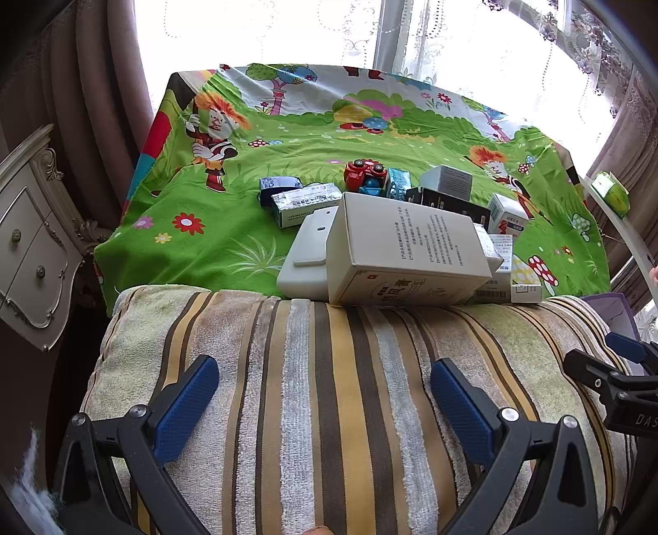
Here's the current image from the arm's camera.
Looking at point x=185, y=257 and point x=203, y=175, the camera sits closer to point x=185, y=257.
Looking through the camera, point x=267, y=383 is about 100mm away.
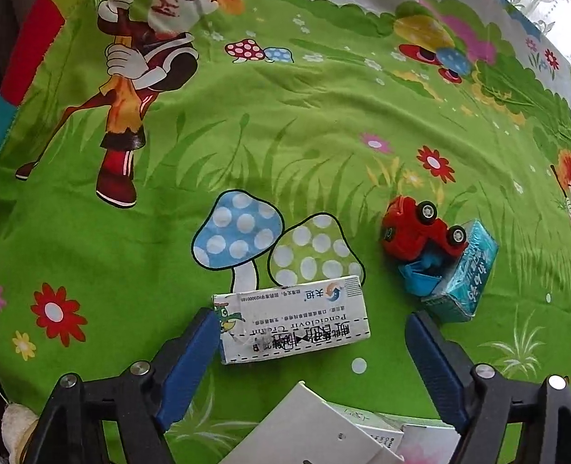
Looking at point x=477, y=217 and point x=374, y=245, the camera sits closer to point x=374, y=245.
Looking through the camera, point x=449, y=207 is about 196mm away.
